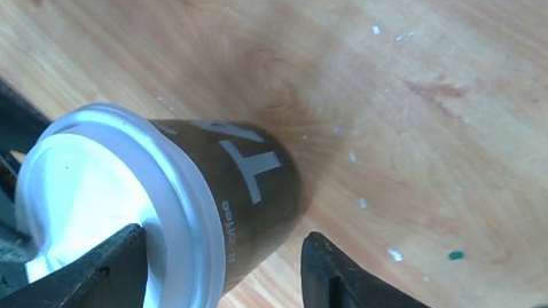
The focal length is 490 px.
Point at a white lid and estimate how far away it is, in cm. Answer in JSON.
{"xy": [107, 175], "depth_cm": 15.2}
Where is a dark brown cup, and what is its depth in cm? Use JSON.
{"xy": [245, 164], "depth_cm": 19.2}
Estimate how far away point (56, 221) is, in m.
0.171
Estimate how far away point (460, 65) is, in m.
0.188
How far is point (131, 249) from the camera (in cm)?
12.7
